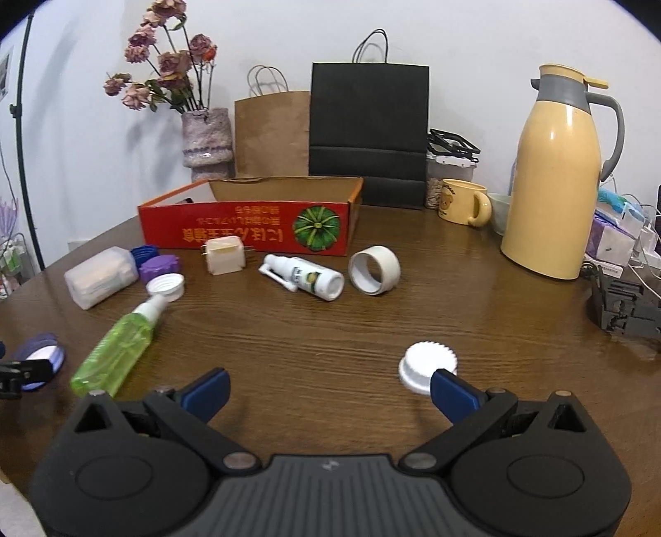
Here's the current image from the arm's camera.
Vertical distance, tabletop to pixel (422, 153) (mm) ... 125
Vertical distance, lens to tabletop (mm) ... 158
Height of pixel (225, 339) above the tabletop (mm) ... 0
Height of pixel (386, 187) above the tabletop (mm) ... 43
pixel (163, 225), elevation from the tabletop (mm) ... 41
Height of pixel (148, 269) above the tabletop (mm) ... 17
